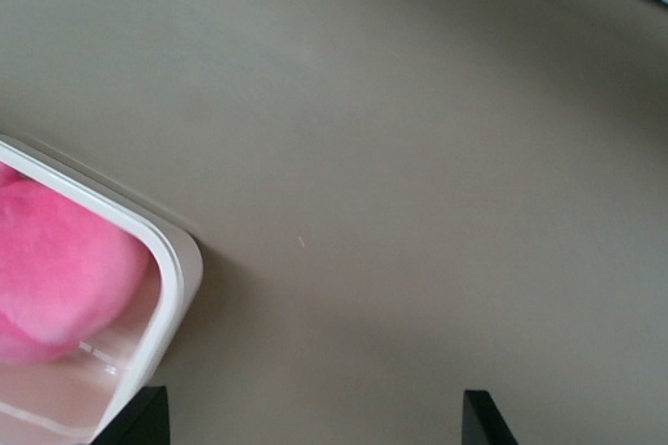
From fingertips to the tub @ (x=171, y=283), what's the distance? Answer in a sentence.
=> The Euclidean distance from the gripper fingertips to the tub @ (x=171, y=283) is 256mm.
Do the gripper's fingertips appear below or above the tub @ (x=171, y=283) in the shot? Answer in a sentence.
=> In the shot, the gripper's fingertips are below the tub @ (x=171, y=283).
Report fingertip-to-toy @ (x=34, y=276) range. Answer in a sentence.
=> Measured at the fingertips, my distance to the toy @ (x=34, y=276) is 384mm.
